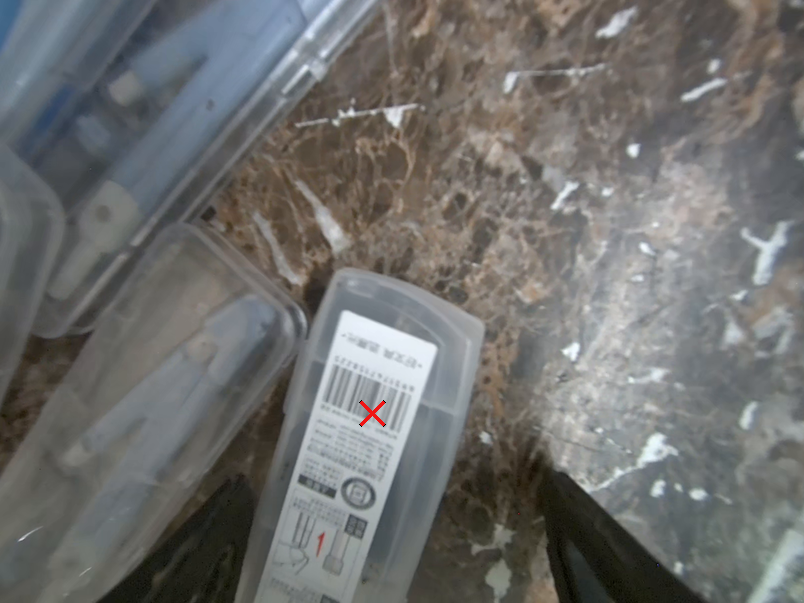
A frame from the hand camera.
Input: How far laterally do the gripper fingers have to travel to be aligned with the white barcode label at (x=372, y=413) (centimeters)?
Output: Left 0.6 cm
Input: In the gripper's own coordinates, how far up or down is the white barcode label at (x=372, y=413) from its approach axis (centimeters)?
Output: Up 2.9 cm
